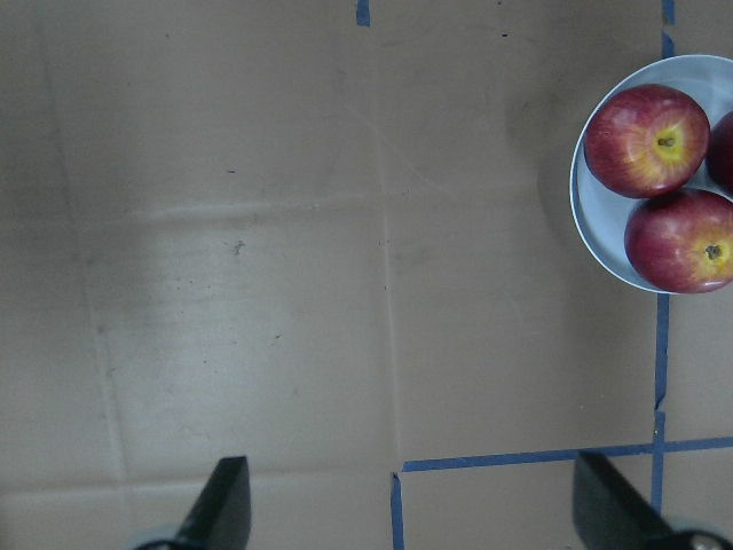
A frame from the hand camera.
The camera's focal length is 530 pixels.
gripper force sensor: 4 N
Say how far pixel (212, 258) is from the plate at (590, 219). Around 30.8 cm
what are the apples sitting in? the apples are in a round, pale bowl or plate at the right edge of the view.
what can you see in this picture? i can see some apples in a round dish, strips of tape on a brown cardboard-like surface, and two dark gripper fingers.
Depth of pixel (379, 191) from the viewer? Around 43.1 cm
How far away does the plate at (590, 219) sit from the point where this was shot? Around 42.3 cm
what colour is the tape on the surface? blue
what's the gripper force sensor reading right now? the gripper force sensor reads 4 N.
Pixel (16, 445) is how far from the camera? Around 46.5 cm
